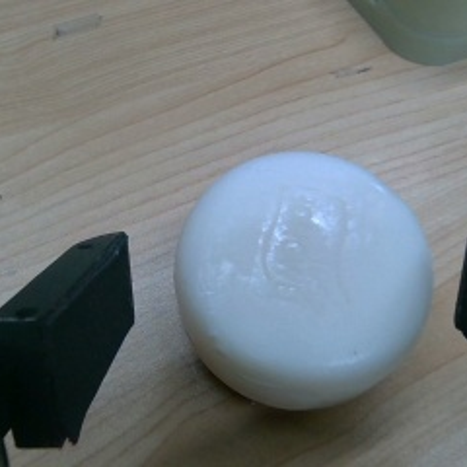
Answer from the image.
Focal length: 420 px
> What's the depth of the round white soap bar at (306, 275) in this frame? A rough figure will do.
10cm
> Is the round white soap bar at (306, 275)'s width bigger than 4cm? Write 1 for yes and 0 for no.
1
